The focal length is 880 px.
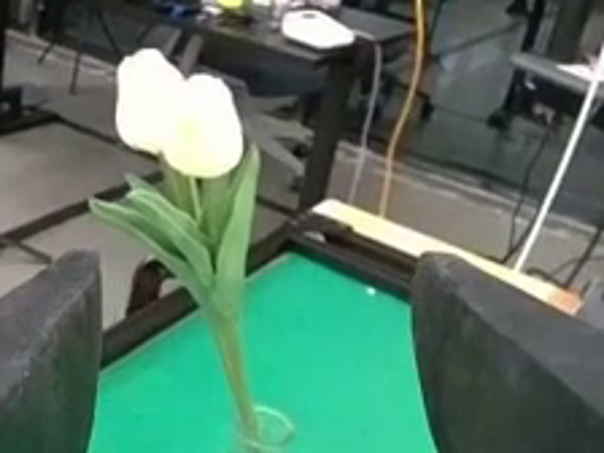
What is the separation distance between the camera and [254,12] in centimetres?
248.4

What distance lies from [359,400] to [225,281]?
36.2 centimetres

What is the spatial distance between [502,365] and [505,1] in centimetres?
379.2

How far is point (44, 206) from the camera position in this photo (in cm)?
290.4

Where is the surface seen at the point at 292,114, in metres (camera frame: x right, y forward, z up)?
(-0.048, 3.516, 0.449)

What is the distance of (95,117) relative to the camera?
3.654 m

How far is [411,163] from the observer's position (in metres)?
3.740

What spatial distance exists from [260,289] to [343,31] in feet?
5.455

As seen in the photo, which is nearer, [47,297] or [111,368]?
[47,297]

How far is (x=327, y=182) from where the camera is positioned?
2.754 m

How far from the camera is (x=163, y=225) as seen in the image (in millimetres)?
394

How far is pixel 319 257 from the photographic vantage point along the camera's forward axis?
3.133 feet

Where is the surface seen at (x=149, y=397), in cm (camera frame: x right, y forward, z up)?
(-12.0, 68.4, -13.3)

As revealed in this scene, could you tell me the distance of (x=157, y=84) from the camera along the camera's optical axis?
0.357 metres

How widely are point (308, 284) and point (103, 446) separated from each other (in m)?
0.331

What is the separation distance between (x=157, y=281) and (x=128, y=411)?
17.1 centimetres

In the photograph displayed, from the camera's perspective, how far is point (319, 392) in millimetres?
745

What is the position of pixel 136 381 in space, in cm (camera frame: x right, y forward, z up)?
(-13.4, 69.6, -12.3)

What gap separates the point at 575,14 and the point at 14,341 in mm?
1513

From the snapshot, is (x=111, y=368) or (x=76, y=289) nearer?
(x=76, y=289)
